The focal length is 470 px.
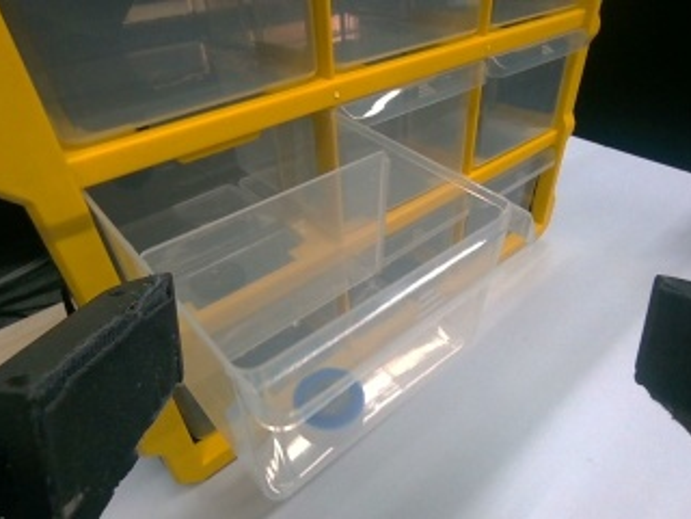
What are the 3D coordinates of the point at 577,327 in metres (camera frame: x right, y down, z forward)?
(0.193, 0.056, 0.379)

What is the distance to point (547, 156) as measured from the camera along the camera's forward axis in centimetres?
40.3

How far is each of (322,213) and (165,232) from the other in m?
0.07

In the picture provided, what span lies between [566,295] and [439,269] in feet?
1.02

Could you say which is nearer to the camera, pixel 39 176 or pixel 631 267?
pixel 39 176

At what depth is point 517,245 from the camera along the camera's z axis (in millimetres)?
437

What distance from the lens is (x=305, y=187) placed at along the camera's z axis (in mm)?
189

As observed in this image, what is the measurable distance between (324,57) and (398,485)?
24.6 cm

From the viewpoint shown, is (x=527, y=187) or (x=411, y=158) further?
(x=527, y=187)

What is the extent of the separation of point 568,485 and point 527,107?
0.880ft

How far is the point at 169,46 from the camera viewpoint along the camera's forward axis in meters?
0.18

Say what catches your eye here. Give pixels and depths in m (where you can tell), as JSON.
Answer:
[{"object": "pulled-out clear drawer", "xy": [342, 314]}, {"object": "organizer", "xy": [42, 141], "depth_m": 0.151}]

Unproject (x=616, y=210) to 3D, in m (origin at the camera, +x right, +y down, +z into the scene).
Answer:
(0.304, -0.054, 0.509)

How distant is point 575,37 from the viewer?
1.117ft

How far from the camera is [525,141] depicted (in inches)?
14.81

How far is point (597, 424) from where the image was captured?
1.017ft

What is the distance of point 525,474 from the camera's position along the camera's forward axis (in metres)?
0.29

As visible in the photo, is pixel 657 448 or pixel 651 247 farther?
pixel 651 247
